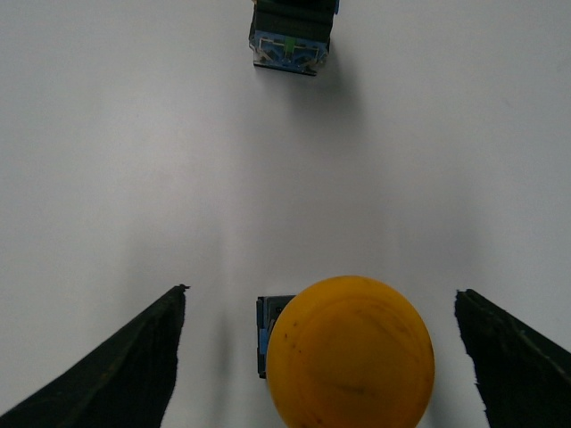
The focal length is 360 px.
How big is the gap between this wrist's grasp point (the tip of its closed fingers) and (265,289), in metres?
0.06

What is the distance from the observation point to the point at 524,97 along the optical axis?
190mm

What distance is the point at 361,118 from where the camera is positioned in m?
0.17

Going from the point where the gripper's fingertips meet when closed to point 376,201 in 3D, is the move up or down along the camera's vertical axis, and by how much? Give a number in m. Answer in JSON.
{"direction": "up", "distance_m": 0.030}

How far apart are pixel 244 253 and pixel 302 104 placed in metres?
0.08

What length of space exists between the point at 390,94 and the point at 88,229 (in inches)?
6.09

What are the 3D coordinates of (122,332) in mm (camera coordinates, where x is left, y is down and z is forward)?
(36, 25, 77)

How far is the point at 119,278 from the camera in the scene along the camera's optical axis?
0.15m

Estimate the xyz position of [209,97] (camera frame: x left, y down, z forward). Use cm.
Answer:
(3.6, -5.7, 16.7)

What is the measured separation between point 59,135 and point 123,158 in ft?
0.10

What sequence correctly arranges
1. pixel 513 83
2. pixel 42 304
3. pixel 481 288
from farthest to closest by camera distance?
pixel 513 83 → pixel 481 288 → pixel 42 304

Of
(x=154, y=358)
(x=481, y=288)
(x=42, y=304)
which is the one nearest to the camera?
(x=154, y=358)

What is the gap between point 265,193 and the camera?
16.1cm

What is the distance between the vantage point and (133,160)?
156 mm

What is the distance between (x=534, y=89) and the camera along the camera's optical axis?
192mm

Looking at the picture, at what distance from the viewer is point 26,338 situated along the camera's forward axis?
13.8 cm

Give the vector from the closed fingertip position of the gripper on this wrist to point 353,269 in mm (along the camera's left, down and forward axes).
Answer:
(-23, 0, 59)

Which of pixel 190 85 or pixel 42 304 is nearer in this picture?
pixel 42 304

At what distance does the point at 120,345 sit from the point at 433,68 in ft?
0.62

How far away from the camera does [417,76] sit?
183 mm

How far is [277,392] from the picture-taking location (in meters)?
0.07

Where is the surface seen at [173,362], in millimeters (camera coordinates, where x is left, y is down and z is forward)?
(29, 37, 91)

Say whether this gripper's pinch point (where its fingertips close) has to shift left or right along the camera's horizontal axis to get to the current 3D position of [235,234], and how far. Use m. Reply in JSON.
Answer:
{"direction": "left", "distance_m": 0.030}

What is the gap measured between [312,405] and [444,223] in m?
0.13

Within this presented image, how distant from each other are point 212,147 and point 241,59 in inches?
1.88

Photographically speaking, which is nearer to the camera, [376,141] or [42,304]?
[42,304]
